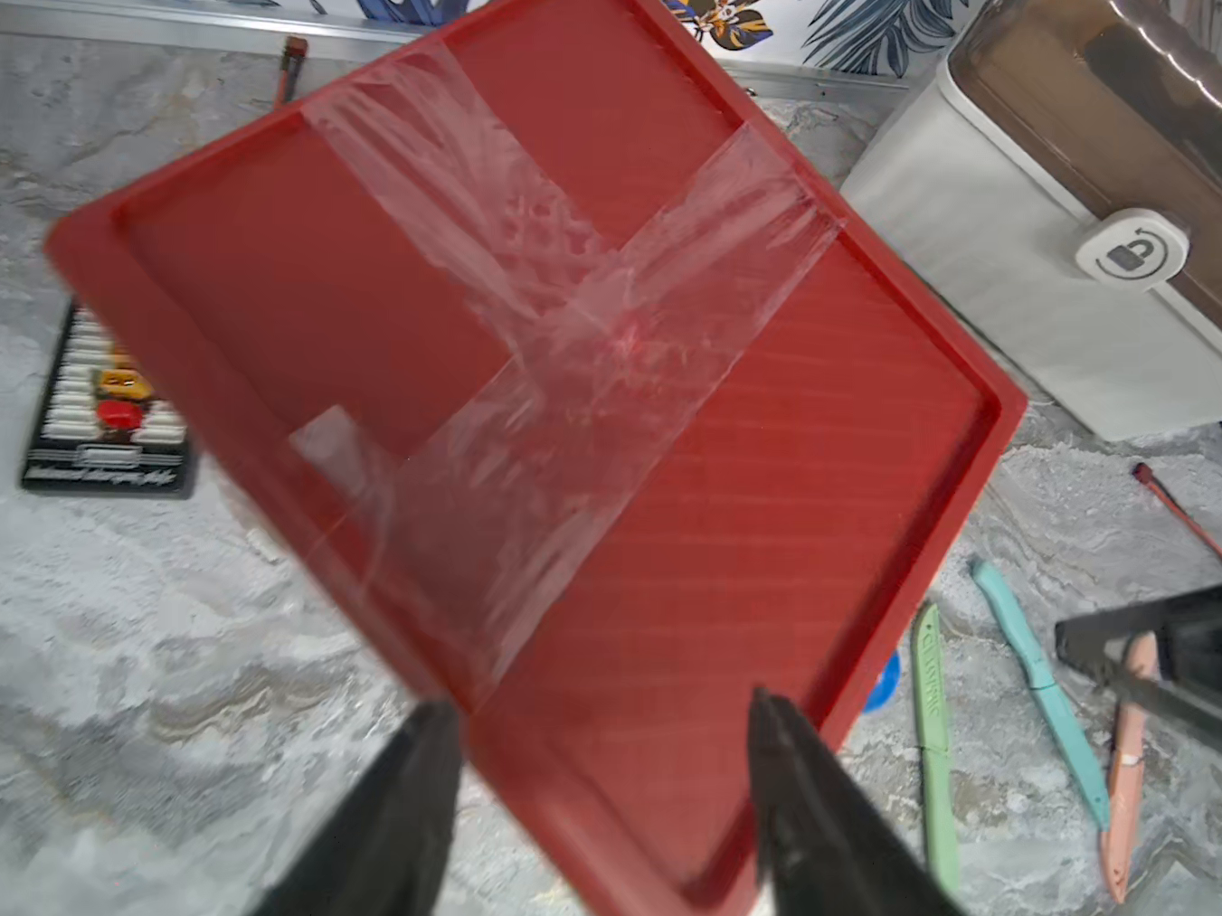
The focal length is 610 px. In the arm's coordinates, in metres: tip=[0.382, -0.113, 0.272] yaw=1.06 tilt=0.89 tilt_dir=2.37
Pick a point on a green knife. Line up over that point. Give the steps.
Green knife: at (932, 670)
Spot straight below the gripper: (552, 712)
Error right in the picture ≈ 0.310 m
Error up in the picture ≈ 0.001 m
Picture right, in the arm's axes = (cos(yaw), sin(yaw)) = (cos(1.06), sin(1.06)) = (0.489, 0.872)
Picture up, in the arm's axes = (-sin(yaw), cos(yaw)) = (-0.872, 0.489)
Move = error right · picture right + error up · picture up = 0.310 · (0.489, 0.872) + 0.001 · (-0.872, 0.489) = (0.151, 0.271) m
Goal = tip + move = (0.382, -0.113) + (0.151, 0.271) = (0.533, 0.158) m
Length of the move = √(0.151² + 0.271²) = 0.310 m
Lined up already (within 0.02 m)? 0.310 ≥ 0.02, so no
